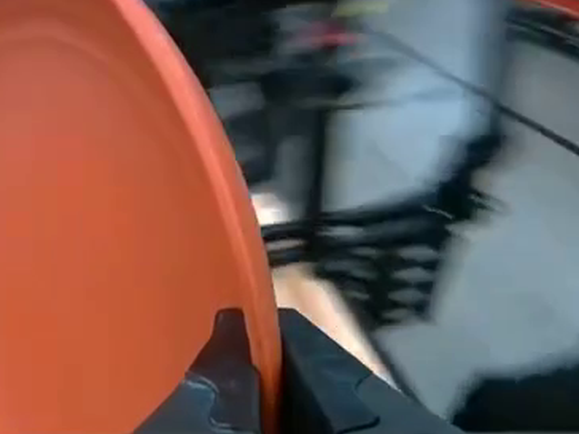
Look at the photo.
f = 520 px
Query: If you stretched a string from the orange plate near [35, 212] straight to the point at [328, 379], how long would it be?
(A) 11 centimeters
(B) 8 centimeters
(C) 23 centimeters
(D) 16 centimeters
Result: (A)
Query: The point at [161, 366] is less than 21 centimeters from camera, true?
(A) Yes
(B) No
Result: (A)
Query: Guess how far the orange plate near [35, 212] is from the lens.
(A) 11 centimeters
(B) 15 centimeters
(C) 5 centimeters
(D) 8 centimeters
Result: (B)
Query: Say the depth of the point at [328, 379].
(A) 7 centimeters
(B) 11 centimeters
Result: (A)
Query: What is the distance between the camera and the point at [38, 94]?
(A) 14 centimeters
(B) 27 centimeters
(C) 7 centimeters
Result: (A)
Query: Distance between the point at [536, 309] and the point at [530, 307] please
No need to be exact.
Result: 2 centimeters
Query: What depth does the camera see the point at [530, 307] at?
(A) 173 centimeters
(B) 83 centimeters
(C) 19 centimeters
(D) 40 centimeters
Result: (A)
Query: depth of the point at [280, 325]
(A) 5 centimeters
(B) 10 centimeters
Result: (B)
